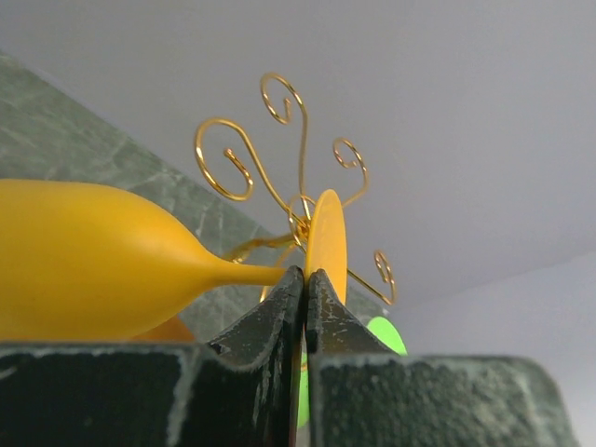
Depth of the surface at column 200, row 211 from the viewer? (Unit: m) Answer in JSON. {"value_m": 0.685}
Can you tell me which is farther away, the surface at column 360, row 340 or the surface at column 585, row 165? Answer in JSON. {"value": "surface at column 585, row 165"}
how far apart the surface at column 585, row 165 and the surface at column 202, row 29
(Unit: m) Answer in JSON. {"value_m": 0.634}
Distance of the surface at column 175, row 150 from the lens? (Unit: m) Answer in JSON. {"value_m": 0.655}
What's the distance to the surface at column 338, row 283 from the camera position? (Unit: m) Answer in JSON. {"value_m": 0.185}
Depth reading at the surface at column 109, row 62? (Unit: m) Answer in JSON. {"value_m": 0.540}
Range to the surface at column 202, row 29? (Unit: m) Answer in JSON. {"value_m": 0.499}
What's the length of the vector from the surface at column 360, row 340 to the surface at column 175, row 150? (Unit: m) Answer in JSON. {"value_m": 0.627}
